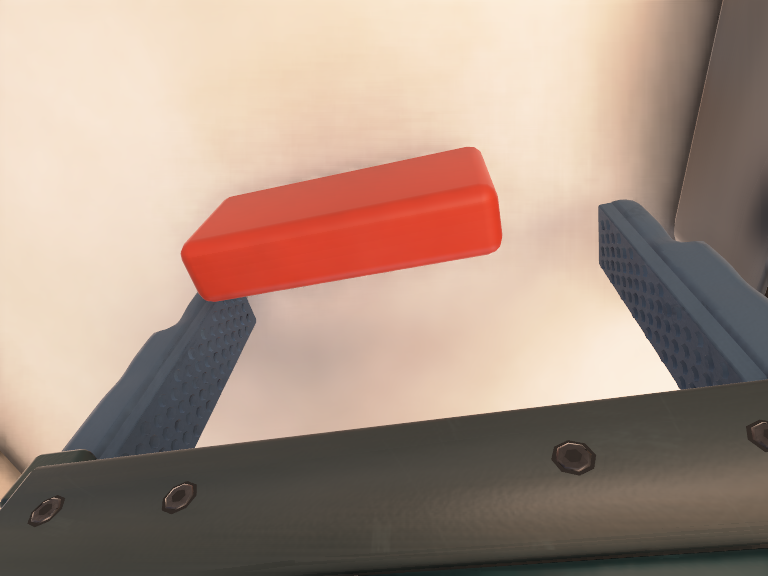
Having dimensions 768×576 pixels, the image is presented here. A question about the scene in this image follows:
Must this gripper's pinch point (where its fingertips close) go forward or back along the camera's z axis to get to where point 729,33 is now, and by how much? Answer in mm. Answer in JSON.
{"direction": "back", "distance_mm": 25}

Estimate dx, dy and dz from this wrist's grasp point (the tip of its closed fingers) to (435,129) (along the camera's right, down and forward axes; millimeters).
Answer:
(8, -44, 3)

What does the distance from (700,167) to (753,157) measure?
24mm

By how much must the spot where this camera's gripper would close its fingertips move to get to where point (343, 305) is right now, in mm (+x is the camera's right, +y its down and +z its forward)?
(-25, 13, 41)

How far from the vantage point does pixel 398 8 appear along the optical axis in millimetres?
139

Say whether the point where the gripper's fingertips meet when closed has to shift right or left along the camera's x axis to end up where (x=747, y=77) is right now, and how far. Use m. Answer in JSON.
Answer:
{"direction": "right", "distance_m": 0.082}

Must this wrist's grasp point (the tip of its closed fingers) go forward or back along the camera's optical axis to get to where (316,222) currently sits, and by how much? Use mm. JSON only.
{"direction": "back", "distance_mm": 37}

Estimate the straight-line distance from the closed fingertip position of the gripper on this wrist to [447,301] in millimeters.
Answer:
42

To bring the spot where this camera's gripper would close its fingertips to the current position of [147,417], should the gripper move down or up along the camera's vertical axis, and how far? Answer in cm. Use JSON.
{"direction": "down", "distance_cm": 3.4}

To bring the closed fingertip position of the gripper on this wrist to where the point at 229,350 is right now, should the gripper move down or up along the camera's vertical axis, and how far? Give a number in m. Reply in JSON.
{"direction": "down", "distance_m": 0.025}

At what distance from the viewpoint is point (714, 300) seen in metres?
0.09

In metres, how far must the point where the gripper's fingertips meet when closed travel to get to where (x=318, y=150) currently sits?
0.05

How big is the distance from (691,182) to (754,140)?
0.03 meters

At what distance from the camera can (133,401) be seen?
0.11 m

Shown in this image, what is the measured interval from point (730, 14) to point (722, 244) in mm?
60

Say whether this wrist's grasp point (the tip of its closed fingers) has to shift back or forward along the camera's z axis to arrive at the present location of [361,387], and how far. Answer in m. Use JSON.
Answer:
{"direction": "forward", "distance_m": 0.063}

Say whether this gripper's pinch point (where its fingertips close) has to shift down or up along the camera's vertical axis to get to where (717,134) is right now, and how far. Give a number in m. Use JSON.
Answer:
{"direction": "up", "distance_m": 0.036}

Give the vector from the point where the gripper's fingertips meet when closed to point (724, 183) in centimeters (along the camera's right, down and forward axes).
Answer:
(8.5, -2.2, -1.9)

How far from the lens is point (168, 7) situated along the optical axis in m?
0.14

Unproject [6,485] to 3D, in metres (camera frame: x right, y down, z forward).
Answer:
(-0.188, 0.098, 0.243)
